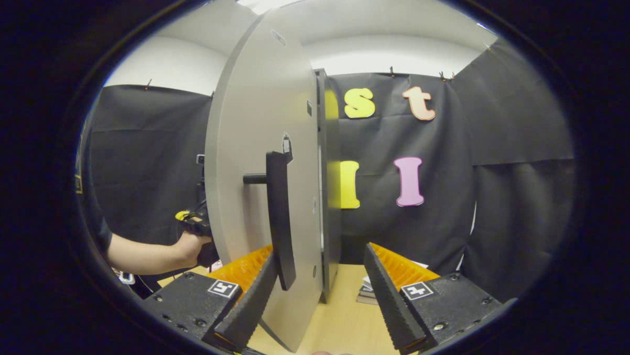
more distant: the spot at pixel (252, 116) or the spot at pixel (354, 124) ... the spot at pixel (354, 124)
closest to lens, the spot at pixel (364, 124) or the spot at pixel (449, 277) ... the spot at pixel (449, 277)
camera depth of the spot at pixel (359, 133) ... 90.6 cm
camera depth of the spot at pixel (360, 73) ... 90.3 cm
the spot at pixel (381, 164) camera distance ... 86.0 cm
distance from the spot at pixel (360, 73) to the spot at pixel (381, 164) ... 72.4 cm
